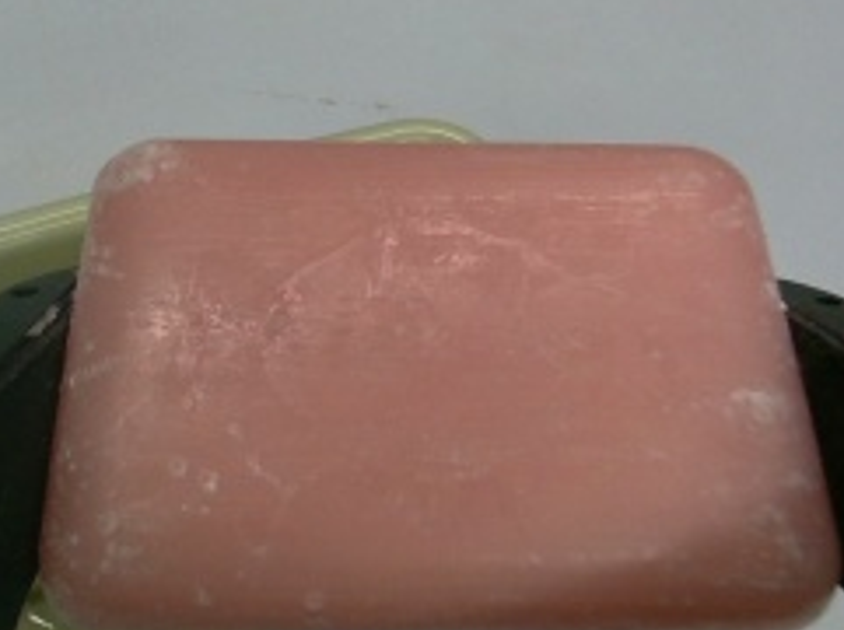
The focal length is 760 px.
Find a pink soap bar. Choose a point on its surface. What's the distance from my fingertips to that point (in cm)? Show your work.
Where the fingertips would meet: at (401, 317), depth ≈ 11.4 cm
Pink soap bar: at (432, 418), depth ≈ 7.0 cm
Forward = object depth - fingertip depth = 7.0 - 11.4 = -4.4 cm
Right of the fingertips ≈ -0.1 cm
Down from the fingertips ≈ 0.7 cm
Straight-line distance = √(forward² + right² + down²) = √((-4.4)² + (-0.1)² + 0.7²) = 4.5 cm
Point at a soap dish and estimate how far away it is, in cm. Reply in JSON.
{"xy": [22, 243], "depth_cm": 14.5}
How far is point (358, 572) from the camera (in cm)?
6.6
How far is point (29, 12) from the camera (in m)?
0.21
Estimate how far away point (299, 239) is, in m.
0.08
